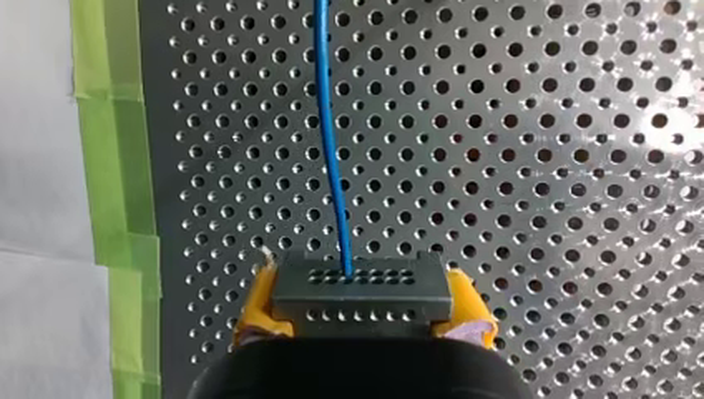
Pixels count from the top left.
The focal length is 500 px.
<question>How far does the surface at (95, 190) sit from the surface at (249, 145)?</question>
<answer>approximately 12.1 centimeters</answer>
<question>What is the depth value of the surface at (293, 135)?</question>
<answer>approximately 32.0 centimeters</answer>
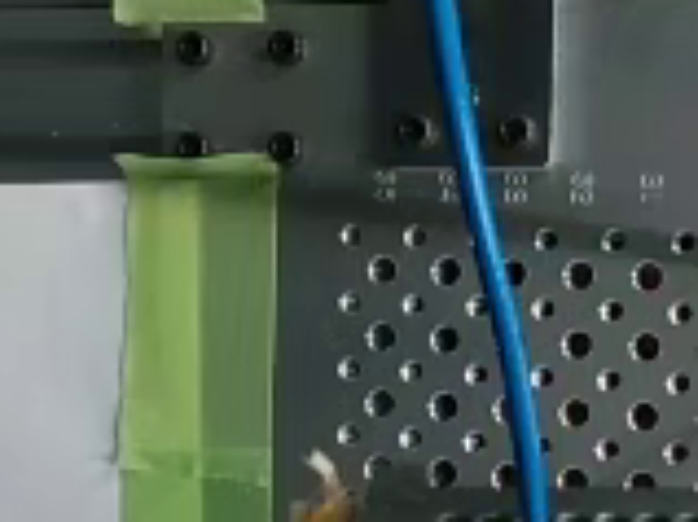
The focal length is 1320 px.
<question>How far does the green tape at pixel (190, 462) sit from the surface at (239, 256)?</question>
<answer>approximately 6.6 centimeters</answer>
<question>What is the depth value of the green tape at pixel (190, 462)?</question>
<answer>approximately 42.0 centimeters</answer>
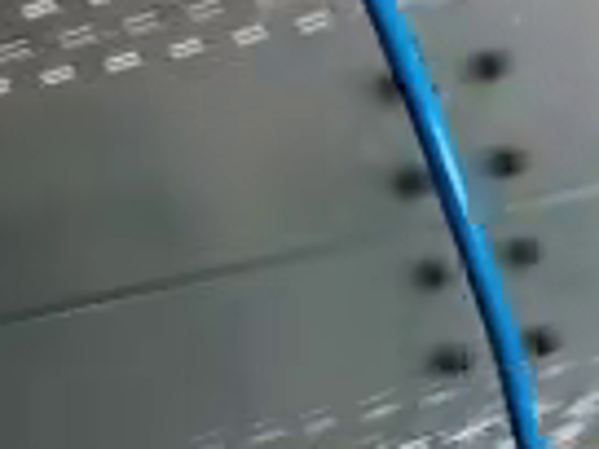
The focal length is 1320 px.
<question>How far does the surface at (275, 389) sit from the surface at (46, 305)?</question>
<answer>approximately 7.7 centimeters</answer>
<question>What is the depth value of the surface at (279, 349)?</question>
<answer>approximately 44.2 centimeters</answer>
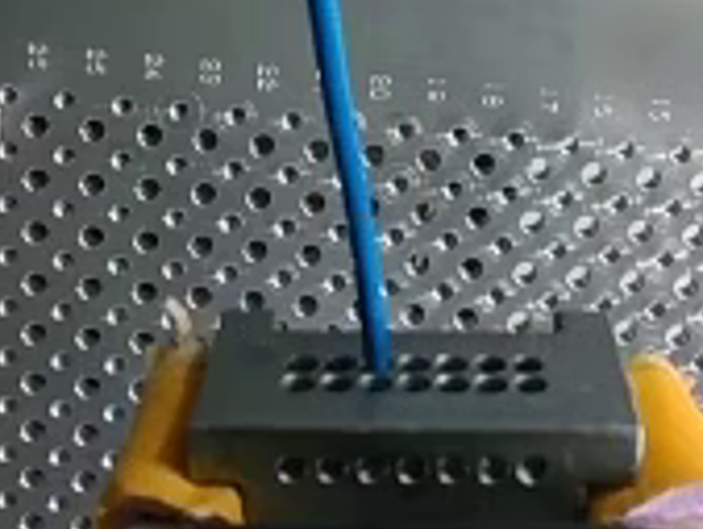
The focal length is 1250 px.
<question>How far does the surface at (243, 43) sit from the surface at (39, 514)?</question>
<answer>approximately 20.4 centimeters</answer>
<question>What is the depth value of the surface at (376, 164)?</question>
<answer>approximately 45.2 centimeters</answer>
